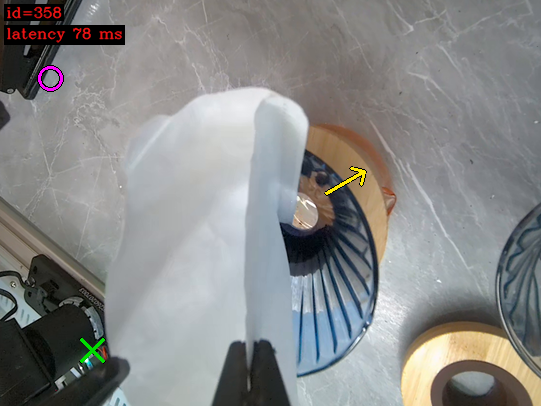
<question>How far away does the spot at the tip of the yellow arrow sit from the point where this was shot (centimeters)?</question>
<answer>16.5 cm</answer>
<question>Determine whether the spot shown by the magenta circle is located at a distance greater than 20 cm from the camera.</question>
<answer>yes</answer>
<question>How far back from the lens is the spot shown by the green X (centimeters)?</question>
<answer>38.4 cm</answer>
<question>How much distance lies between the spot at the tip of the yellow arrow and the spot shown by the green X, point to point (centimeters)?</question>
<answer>37.5 cm</answer>
